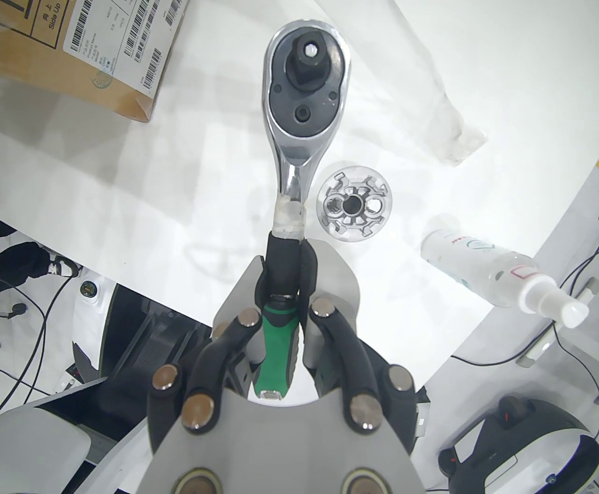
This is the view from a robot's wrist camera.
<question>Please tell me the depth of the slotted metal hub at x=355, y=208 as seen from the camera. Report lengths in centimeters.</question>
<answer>about 17.9 centimeters</answer>
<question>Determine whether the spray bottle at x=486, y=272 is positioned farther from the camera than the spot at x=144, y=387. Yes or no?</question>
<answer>no</answer>
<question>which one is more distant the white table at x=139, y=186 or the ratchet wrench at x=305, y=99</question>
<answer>the white table</answer>
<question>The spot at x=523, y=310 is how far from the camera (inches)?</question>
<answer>about 5.2 inches</answer>
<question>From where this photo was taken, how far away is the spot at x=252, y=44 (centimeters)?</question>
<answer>about 19.5 centimeters</answer>
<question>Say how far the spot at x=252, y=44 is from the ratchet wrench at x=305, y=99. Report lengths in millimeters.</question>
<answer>about 173 millimeters</answer>
